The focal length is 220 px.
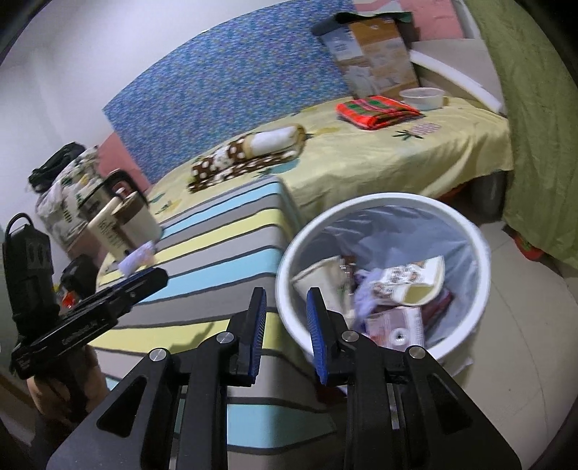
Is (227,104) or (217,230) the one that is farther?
(227,104)

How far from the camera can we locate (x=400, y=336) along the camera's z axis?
0.158 m

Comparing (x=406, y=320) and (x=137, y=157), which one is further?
(x=137, y=157)

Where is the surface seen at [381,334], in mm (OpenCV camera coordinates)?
(87, 83, 168)

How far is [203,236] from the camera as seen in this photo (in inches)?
16.48

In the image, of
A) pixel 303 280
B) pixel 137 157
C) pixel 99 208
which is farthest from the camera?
pixel 137 157

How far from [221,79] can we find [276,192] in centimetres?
123.4

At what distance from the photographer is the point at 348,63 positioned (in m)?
0.926

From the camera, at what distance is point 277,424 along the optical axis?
0.148 metres

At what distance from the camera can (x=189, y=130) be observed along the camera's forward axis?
1324mm

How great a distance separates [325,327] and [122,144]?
75.27 inches

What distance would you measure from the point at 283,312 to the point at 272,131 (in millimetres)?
693

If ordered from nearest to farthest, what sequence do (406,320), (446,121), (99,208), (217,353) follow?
(217,353)
(406,320)
(99,208)
(446,121)

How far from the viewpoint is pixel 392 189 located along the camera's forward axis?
0.567m

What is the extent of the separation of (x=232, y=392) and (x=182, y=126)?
160.4cm

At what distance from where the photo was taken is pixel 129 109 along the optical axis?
3.701 feet

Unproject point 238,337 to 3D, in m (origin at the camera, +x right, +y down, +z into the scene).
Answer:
(-0.017, 0.039, 0.081)

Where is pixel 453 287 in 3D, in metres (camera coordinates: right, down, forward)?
(0.207, 0.058, 0.206)

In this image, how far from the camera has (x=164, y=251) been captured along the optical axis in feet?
1.464

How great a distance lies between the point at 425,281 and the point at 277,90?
145.2 centimetres

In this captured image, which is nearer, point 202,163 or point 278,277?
point 278,277

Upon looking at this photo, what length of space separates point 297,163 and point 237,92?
0.949 metres

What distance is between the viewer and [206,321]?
254 mm
